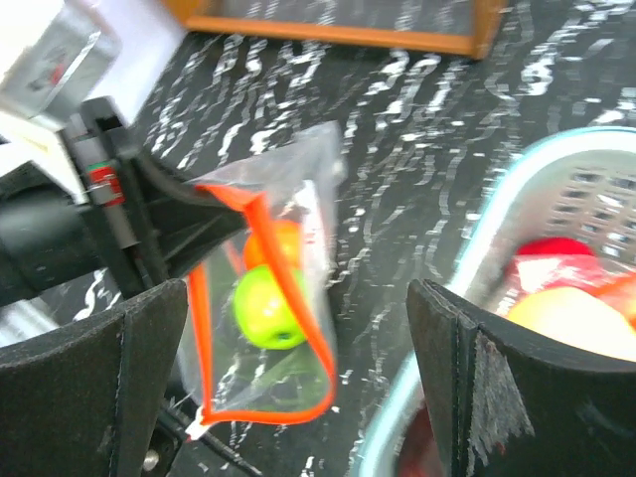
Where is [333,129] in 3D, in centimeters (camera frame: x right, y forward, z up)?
(1.9, 50.9, 14.6)

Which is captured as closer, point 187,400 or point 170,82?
point 187,400

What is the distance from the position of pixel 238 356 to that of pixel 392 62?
0.418 metres

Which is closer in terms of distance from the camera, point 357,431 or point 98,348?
point 98,348

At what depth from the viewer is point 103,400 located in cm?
8.8

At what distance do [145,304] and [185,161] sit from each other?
0.513 meters

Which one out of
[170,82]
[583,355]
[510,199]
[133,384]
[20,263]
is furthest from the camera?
[170,82]

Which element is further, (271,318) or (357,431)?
(357,431)

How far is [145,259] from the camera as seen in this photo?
0.207m

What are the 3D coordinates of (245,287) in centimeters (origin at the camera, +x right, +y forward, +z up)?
(-6.6, 35.3, -4.1)

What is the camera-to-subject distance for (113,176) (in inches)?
6.65

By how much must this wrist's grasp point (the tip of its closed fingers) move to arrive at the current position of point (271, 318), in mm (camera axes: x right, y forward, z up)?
(-32, 185, -48)

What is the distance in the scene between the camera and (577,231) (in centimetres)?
31.5

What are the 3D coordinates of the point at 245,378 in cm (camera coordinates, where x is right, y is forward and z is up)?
(-8.3, 44.5, -15.5)

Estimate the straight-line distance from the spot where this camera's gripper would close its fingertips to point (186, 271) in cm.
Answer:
12.3

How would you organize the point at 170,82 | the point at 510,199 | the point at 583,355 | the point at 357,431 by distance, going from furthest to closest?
1. the point at 170,82
2. the point at 357,431
3. the point at 510,199
4. the point at 583,355

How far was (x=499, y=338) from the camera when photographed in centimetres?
8.6

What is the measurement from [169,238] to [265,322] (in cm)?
13.4

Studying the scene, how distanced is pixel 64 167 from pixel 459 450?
174mm

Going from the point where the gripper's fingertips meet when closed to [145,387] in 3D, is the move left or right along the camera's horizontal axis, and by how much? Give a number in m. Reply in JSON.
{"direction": "left", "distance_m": 0.041}

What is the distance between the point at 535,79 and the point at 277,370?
1.430 feet

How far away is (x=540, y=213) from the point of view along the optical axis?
0.289 meters

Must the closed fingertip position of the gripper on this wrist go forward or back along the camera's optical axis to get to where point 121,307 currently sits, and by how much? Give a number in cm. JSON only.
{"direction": "back", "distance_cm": 4.1}

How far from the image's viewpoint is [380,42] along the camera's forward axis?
50.2cm

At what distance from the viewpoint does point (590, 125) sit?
0.401 m

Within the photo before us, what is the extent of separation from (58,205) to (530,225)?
1.020 ft

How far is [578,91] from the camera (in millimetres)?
416
